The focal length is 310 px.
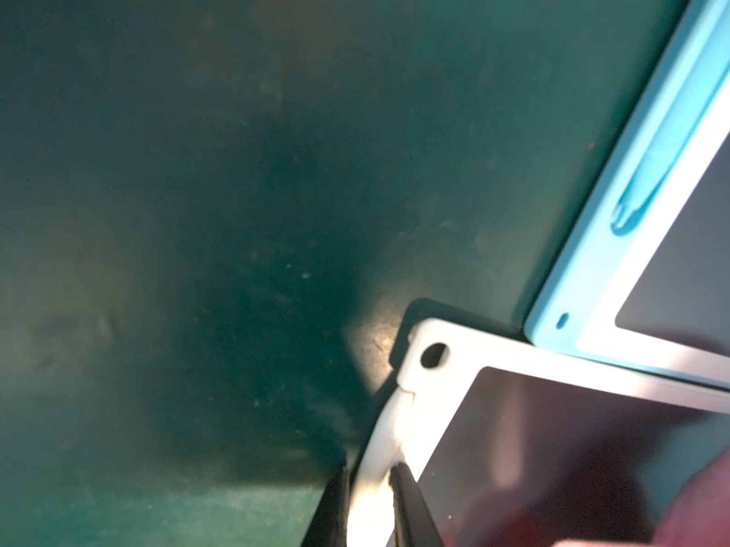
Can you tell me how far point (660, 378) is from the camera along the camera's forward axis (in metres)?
0.101

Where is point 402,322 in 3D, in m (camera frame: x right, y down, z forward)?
(0.010, 0.012, 0.077)

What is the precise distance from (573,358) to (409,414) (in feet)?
0.164

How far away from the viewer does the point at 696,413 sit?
0.112 meters

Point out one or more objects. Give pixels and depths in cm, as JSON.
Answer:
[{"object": "blue tablet", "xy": [587, 265], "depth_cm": 7.5}]

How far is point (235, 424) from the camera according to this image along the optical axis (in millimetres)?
80

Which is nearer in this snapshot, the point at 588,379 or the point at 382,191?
the point at 382,191

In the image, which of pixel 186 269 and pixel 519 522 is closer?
pixel 186 269

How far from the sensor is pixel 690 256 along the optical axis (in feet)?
0.264

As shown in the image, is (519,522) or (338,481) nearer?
(338,481)

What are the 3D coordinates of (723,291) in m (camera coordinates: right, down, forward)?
(0.108, 0.005, 0.088)

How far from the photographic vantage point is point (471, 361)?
0.262 feet

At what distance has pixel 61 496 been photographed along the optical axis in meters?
0.079

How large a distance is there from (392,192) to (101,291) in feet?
0.201

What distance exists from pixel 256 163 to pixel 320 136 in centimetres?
1.3

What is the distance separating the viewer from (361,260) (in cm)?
6.9

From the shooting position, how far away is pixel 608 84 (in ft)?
0.210

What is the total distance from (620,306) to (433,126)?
0.070 metres
